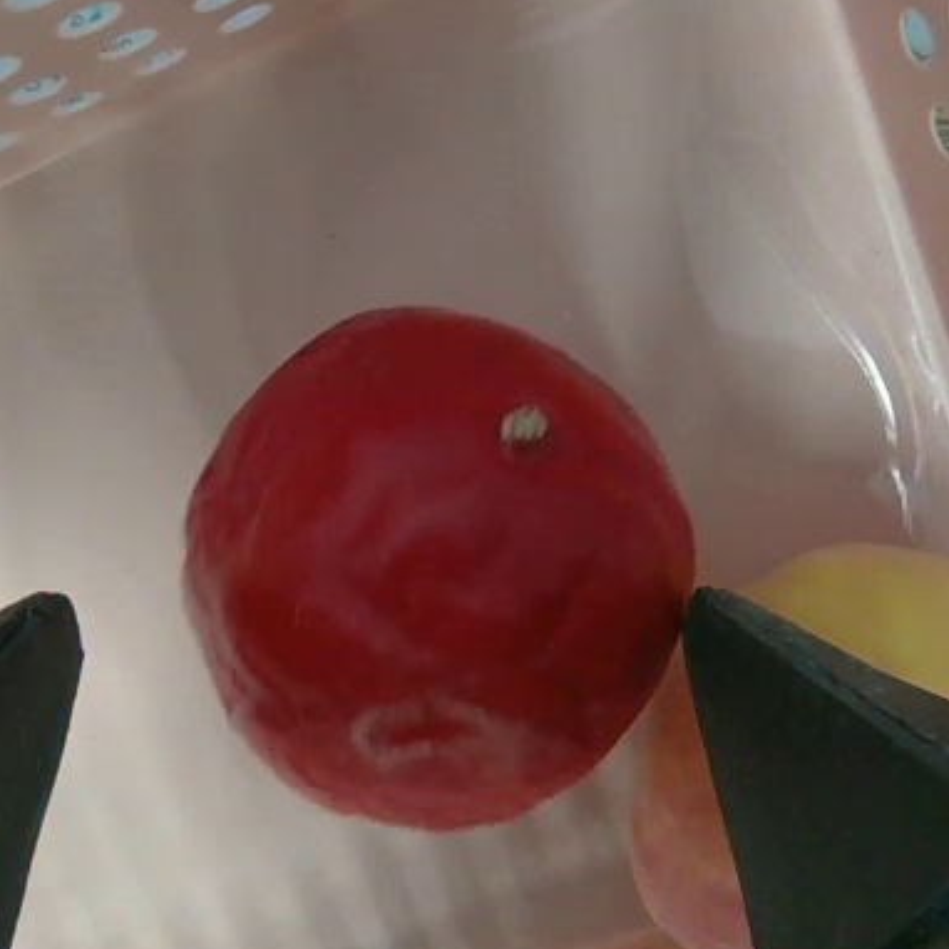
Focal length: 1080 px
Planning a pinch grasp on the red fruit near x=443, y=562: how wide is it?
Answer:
In reality, the red fruit near x=443, y=562 is 6.6 centimetres wide.
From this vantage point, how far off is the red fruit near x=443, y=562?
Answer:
Relative to the camera, the red fruit near x=443, y=562 sits at a depth of 13.0 centimetres.
